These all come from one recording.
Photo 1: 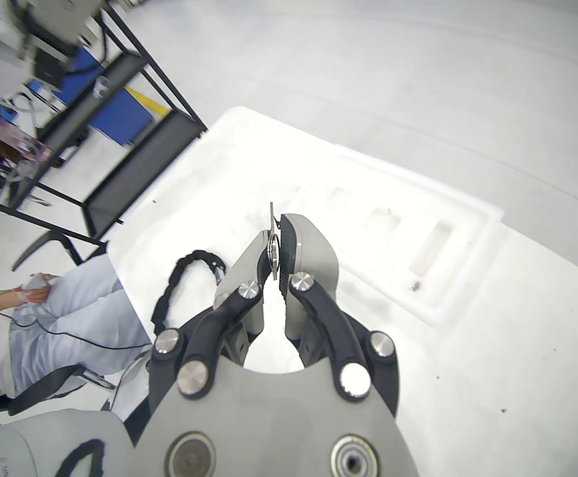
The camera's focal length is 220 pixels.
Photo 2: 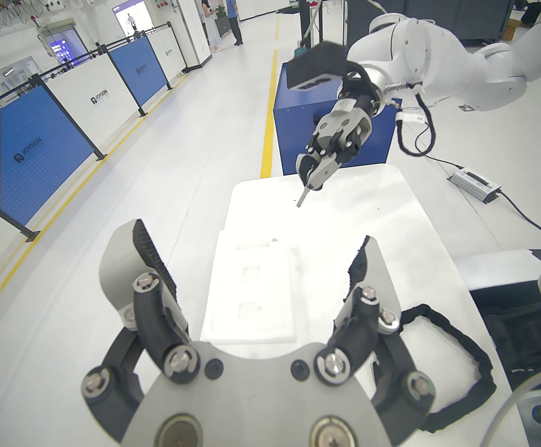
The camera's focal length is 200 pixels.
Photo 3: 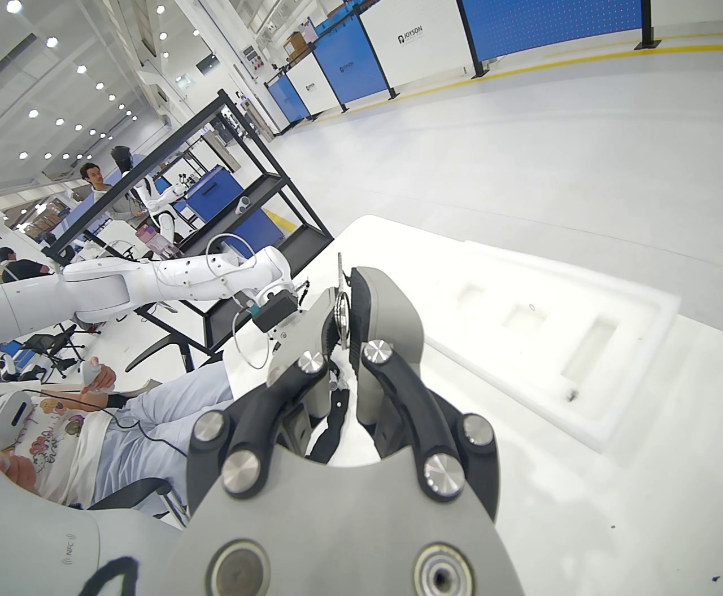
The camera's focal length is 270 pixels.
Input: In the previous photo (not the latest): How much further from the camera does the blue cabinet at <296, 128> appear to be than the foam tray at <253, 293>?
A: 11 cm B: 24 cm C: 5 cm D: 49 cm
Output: B
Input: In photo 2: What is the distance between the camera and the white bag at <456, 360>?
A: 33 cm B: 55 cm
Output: A
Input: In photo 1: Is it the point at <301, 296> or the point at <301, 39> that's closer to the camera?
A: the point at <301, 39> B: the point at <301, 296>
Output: B
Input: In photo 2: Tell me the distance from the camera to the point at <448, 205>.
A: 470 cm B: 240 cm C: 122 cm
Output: C
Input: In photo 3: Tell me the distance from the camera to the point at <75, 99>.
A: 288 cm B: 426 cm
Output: B
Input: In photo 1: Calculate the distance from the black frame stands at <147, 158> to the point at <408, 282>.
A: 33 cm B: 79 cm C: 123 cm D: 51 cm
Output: C
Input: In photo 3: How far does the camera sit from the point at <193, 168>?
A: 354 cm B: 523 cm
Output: A
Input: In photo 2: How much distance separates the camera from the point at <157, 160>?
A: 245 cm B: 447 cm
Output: A
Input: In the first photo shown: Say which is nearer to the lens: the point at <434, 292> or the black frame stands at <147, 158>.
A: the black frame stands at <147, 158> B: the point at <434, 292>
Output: B
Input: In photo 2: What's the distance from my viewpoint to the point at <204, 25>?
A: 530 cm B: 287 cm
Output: A
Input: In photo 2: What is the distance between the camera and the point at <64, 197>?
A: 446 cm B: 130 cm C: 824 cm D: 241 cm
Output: D
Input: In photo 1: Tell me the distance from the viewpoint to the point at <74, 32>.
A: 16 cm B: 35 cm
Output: A
